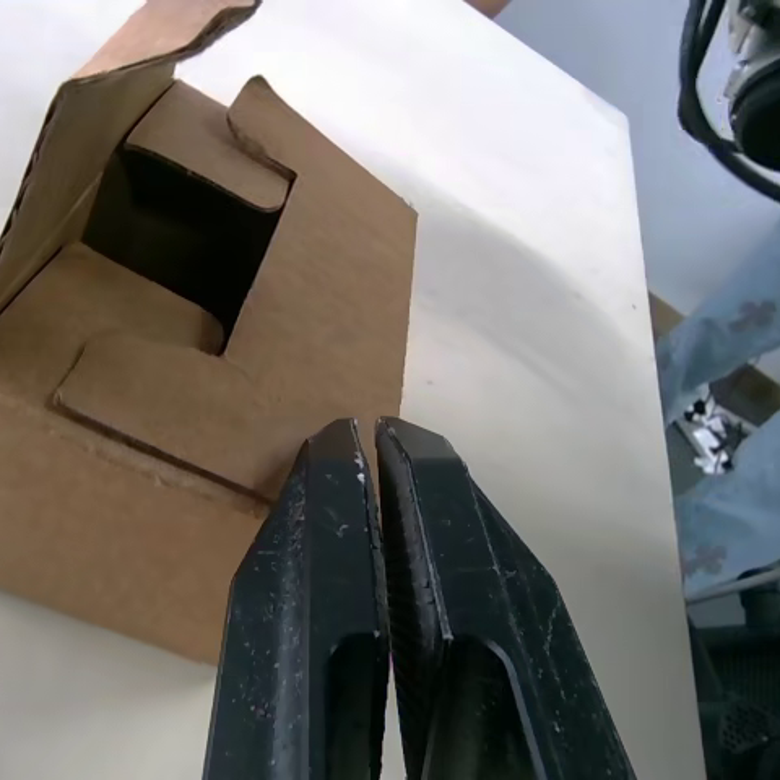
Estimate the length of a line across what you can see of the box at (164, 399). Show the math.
Real size ≈ 12.3 cm
Opposite edges: (73, 614), (288, 107)
Size in pixels = √((288 − 73)² + (614 − 107)²) = 551 px
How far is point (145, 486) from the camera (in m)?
0.10
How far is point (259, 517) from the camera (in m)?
0.10
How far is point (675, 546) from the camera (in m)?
0.24
